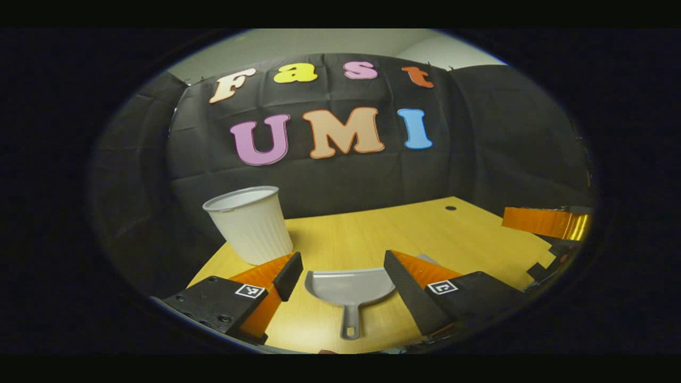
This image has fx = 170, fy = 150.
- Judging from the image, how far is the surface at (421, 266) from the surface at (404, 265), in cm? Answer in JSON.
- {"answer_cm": 1.3}
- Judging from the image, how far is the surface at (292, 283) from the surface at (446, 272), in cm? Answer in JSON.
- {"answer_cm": 11.1}
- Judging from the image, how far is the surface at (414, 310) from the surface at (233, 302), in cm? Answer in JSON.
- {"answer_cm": 9.8}
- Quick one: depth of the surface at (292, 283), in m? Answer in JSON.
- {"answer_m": 0.111}
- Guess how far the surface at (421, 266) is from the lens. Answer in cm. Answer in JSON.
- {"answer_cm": 10.0}
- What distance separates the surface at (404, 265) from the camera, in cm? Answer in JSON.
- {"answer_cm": 10.5}
